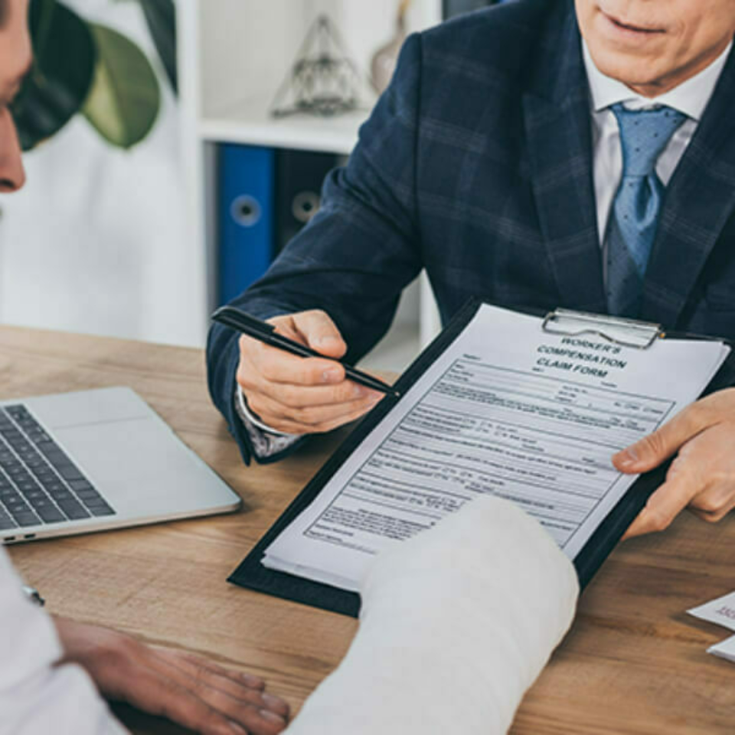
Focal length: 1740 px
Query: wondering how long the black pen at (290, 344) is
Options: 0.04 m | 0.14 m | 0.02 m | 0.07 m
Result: 0.14 m
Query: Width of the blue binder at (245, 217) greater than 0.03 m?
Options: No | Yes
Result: Yes
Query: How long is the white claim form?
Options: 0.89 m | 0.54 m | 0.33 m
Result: 0.33 m
